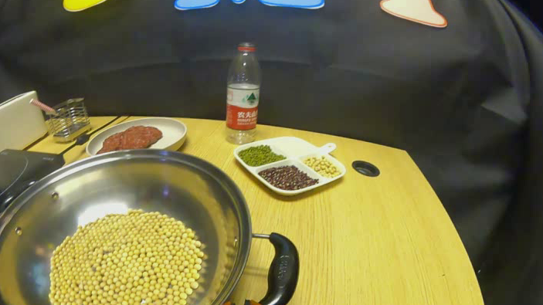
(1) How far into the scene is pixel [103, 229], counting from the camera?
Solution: 21.5 centimeters.
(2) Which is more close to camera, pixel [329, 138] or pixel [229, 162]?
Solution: Pixel [229, 162].
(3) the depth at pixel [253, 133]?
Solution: 49.6 centimeters.
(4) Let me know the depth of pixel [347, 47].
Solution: 49.0 centimeters.
